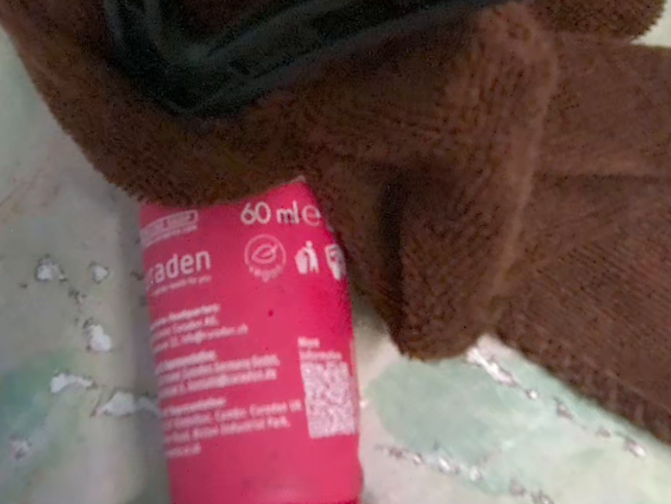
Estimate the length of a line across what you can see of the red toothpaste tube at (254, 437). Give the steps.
Real size ≈ 2.7 cm
Endpoints: (164, 446), (357, 427)
Size in pixels = √((357 - 164)² + (446 - 427)²) = 194 px
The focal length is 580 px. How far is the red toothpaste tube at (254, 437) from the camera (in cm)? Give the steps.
Depth = focal length · real size / size in pixels = 580 · 2.7 / 194 = 8.1 cm
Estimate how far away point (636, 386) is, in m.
0.101
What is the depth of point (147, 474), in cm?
9.9
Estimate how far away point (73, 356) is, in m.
0.105
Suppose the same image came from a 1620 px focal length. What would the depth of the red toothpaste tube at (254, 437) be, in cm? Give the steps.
Depth = focal length · real size / size in pixels = 1620 · 2.7 / 194 = 22.5 cm
